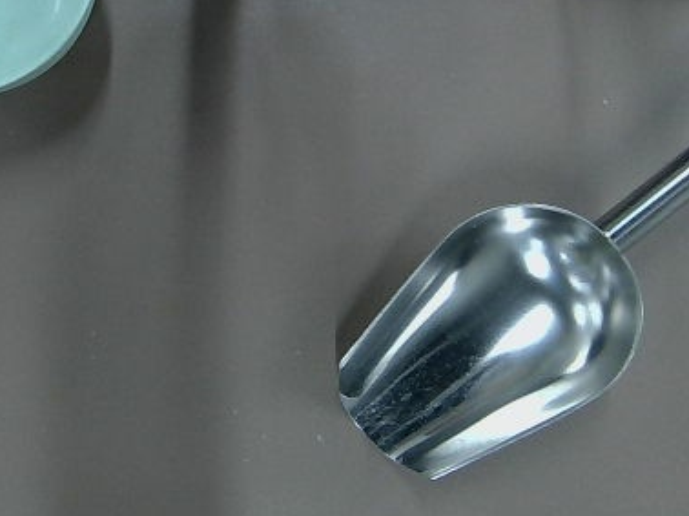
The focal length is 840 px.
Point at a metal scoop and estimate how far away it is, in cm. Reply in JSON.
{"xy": [500, 343], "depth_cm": 40.3}
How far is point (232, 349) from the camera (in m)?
0.431
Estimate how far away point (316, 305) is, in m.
0.431
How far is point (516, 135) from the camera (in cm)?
43.6
